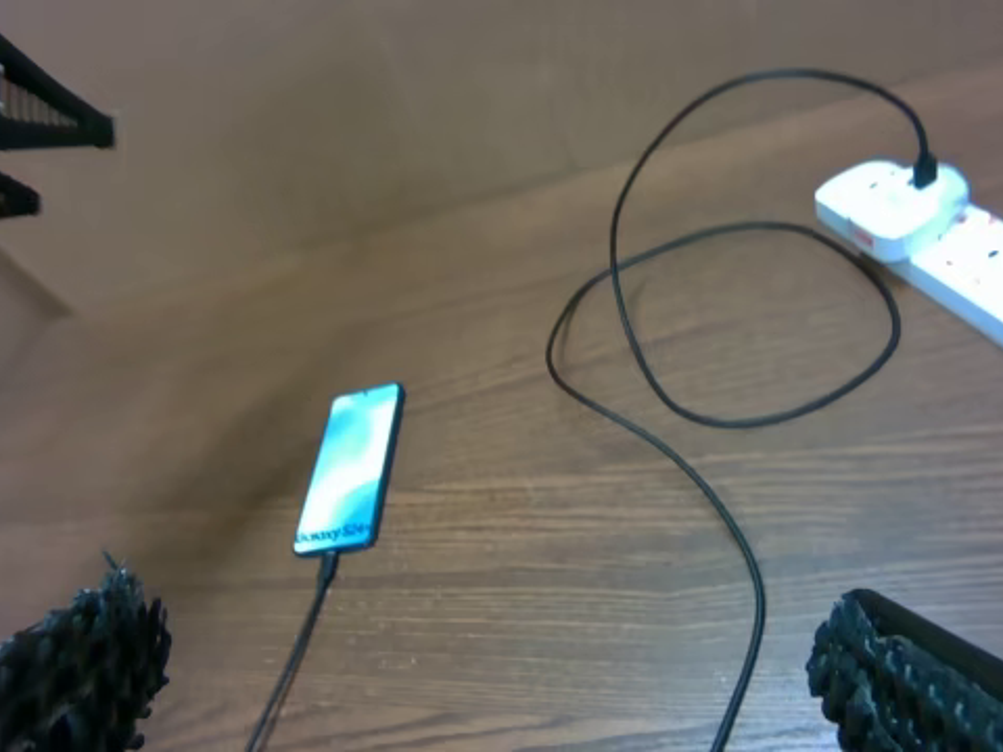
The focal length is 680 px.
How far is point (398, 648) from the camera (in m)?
0.453
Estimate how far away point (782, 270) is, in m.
0.524
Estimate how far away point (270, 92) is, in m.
0.710
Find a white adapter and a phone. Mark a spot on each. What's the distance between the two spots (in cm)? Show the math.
White adapter: at (891, 216), depth: about 44.4 cm
Phone: at (352, 473), depth: about 56.2 cm
Gap across the image: about 42.4 cm
Depth gap = 56.2 - 44.4 = 11.8 cm
Distance = sqrt(gap across the image^2 + depth gap^2) = sqrt(42.4^2 + 11.8^2) = 44.0 cm
